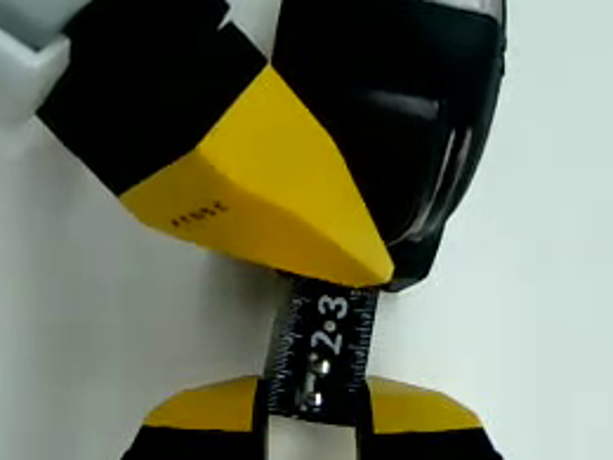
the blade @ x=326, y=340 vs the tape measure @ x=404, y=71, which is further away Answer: The blade, I'd say.
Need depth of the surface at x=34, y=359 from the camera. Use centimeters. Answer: I'd estimate 13.5 centimeters.
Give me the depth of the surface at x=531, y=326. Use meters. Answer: 0.139 meters.
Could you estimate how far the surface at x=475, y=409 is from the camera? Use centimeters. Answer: About 13.3 centimeters.
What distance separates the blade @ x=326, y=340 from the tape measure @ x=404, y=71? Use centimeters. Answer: roughly 6.7 centimeters
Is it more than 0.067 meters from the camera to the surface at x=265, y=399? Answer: Yes
